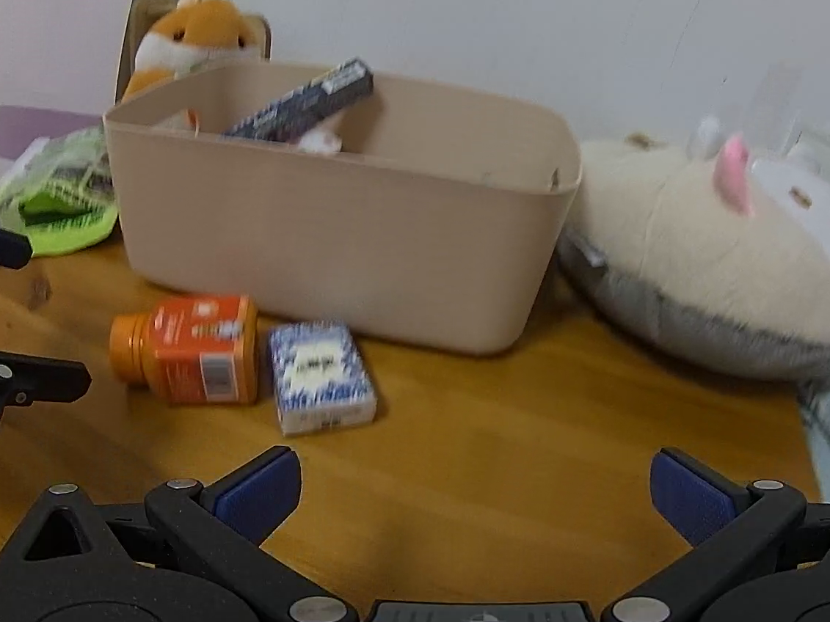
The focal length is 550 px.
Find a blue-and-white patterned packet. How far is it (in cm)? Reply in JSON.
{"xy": [320, 377], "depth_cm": 26.4}
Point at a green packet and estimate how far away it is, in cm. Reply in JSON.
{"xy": [56, 194], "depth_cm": 34.2}
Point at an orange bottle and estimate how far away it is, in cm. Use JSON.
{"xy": [191, 348], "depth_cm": 24.0}
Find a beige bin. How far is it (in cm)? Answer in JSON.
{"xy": [353, 245], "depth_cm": 27.9}
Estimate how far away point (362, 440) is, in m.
0.267
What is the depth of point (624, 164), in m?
0.363
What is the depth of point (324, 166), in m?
0.249
